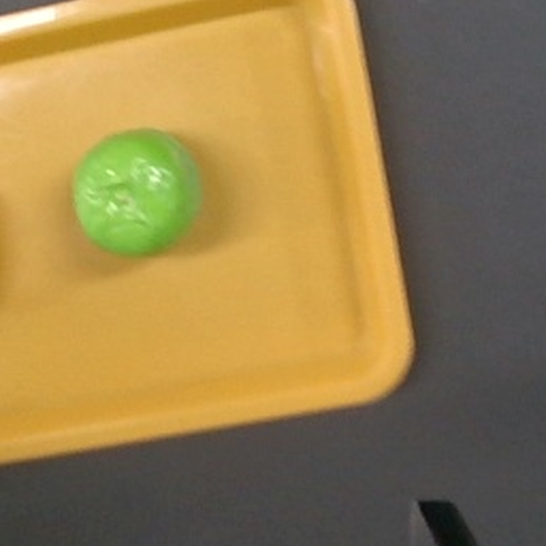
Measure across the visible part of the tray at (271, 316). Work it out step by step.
Physical span ≈ 25.9 cm
Edges: (66, 4), (153, 437)
Span in pixels = sqrt((153 - 66)^2 + (437 - 4)^2) = 442 px
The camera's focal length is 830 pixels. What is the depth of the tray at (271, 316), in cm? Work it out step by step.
Distance from the camera = focal length * physical span / span in pixels = 830 * 25.9 / 442 = 48.6 cm
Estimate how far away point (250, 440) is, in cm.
51.4
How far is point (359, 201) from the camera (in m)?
0.48
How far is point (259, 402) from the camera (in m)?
0.49
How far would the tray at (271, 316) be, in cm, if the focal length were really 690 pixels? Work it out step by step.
Distance from the camera = focal length * physical span / span in pixels = 690 * 25.9 / 442 = 40.4 cm
